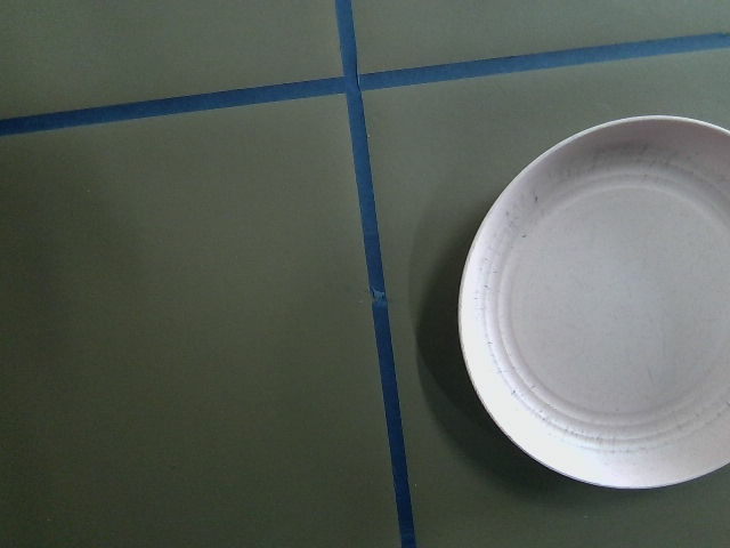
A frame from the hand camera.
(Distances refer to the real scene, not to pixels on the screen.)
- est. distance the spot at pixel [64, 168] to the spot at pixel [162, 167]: 6.2 cm
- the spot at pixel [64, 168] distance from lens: 33.6 cm
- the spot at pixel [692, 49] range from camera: 33.8 cm
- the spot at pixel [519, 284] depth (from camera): 34.1 cm
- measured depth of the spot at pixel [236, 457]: 35.6 cm
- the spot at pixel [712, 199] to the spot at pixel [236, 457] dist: 35.3 cm
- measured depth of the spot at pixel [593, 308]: 34.6 cm
